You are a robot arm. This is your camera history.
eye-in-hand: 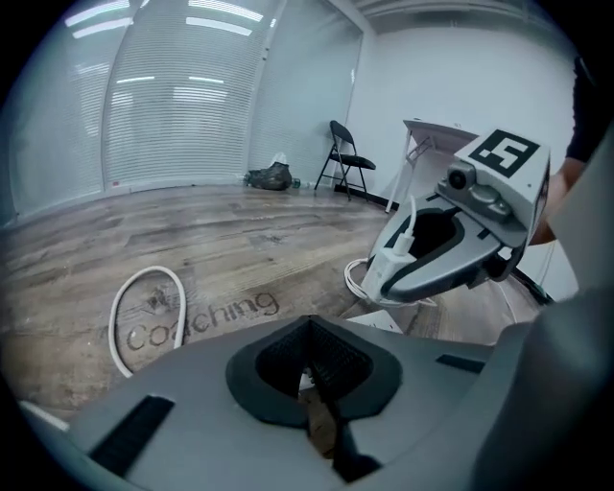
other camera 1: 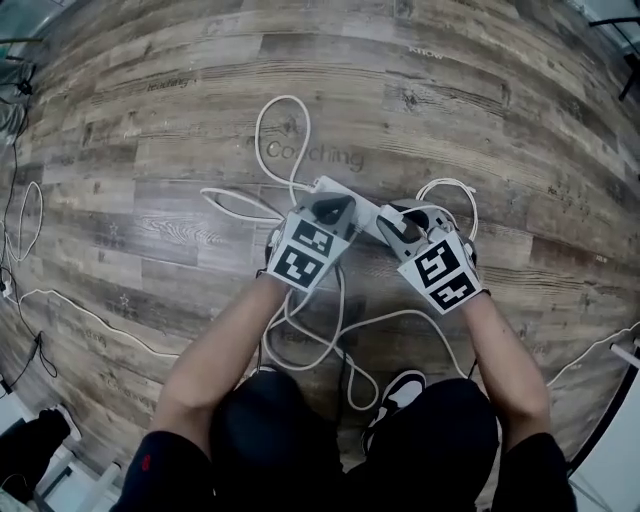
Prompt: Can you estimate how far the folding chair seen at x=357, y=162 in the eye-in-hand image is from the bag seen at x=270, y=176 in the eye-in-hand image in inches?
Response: 32.1 in

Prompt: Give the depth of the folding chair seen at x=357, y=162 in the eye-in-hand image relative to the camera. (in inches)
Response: 47.3 in

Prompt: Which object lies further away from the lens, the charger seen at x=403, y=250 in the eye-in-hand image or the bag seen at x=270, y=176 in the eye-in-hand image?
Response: the bag

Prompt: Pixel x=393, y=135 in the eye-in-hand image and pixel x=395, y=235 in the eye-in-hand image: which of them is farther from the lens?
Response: pixel x=393, y=135 in the eye-in-hand image

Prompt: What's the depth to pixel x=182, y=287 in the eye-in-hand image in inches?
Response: 6.8 in

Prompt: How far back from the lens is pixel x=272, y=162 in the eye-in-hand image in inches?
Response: 42.7 in

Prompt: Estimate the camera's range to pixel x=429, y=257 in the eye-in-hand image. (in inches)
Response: 3.6 in

